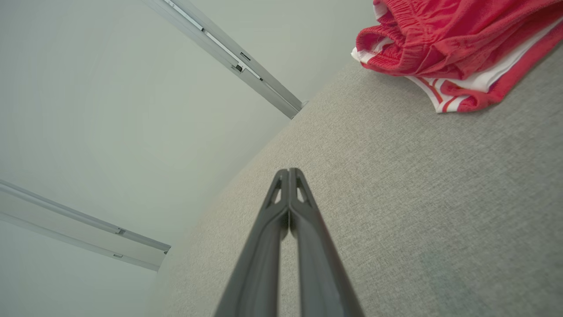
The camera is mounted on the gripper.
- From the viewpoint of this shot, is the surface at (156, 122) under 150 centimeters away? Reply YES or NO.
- YES
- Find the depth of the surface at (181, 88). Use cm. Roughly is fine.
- Around 72 centimeters
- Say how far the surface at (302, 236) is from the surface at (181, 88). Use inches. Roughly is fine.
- Around 30 inches
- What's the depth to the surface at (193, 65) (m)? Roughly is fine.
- Around 0.68 meters
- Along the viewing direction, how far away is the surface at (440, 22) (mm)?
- Around 166 millimeters
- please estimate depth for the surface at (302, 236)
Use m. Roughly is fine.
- Around 0.07 meters
